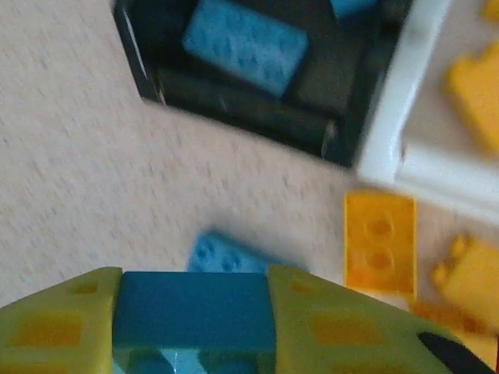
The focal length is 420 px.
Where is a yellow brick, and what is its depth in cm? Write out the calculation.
Position in the image: (487, 85)
Edge pixels: (488, 49), (488, 150)
Span in pixels = 150 − 49 = 101 px
Actual span ≈ 4.1 cm
Distance = focal length × actual span / span in pixels = 420 × 4.1 / 101 = 17.0 cm
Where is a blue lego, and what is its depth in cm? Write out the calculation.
Position in the image: (262, 50)
Edge pixels: (193, 15), (297, 67)
Span in pixels = √((297 − 193)² + (67 − 15)²) = 116 px
Actual span ≈ 6.5 cm
Distance = focal length × actual span / span in pixels = 420 × 6.5 / 116 = 23.5 cm
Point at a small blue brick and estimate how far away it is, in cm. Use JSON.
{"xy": [216, 254], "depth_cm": 23.1}
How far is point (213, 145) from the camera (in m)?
0.254
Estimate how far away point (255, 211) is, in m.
0.243
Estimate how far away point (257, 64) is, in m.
0.219
